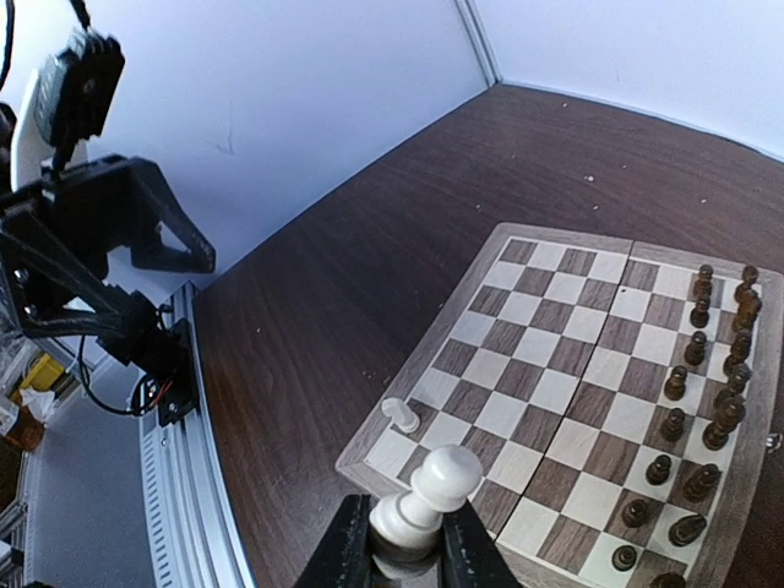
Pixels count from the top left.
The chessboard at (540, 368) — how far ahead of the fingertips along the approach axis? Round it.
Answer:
18 cm.
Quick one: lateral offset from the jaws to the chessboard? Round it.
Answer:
10 cm to the right.
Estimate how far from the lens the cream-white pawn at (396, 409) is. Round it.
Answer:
29 cm.
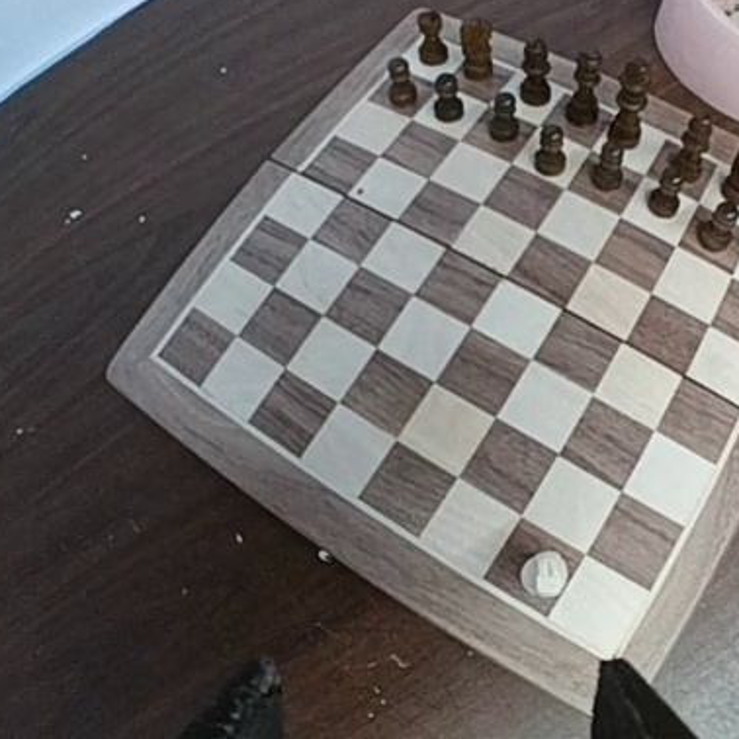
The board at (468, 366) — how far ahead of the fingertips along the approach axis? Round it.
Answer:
19 cm.
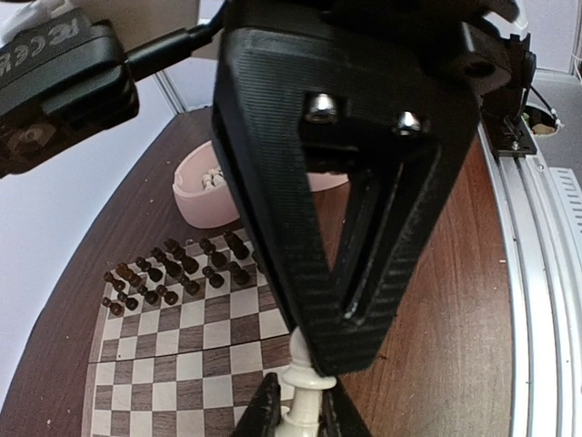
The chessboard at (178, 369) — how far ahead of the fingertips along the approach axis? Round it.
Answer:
12 cm.
